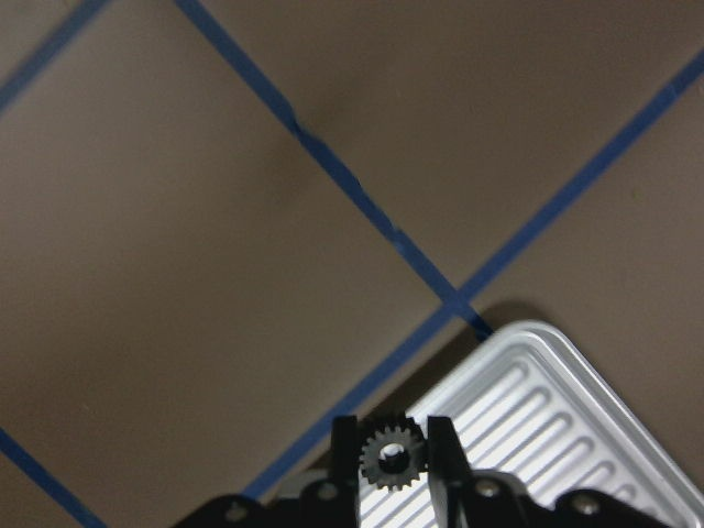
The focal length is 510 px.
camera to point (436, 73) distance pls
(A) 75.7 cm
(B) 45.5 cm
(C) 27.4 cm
(C) 27.4 cm

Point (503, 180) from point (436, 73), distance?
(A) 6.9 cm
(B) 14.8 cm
(A) 6.9 cm

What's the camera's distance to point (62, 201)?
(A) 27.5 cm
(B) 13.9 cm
(A) 27.5 cm

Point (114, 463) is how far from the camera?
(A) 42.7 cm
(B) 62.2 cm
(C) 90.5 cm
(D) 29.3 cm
(D) 29.3 cm

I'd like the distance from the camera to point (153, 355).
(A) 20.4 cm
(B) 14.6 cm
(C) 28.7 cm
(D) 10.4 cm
(C) 28.7 cm

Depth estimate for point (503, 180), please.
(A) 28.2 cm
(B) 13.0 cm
(A) 28.2 cm

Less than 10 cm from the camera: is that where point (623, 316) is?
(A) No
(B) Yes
(A) No

